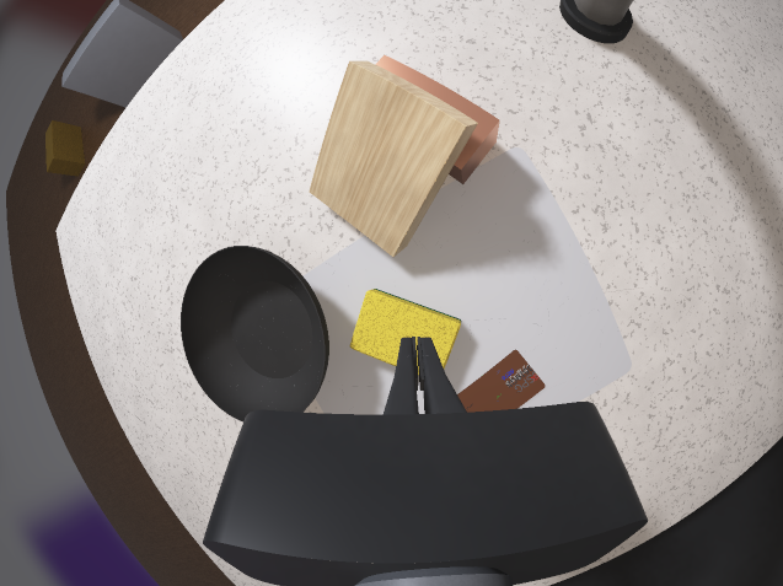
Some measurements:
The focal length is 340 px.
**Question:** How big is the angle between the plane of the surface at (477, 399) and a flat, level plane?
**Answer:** 0°.

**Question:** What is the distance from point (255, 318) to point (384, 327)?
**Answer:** 0.167m.

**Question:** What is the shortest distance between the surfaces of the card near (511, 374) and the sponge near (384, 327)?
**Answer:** 0.029m.

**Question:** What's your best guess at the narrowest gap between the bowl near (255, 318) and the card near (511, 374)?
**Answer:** 0.134m.

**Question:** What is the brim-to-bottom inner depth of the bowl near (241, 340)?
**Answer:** 0.053m.

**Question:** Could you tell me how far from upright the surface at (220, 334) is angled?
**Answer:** 52°.

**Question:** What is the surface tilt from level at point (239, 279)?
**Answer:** 38°.

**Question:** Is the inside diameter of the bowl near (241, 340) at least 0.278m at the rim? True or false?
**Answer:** False.

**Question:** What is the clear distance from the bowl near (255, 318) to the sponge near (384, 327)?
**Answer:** 0.021m.

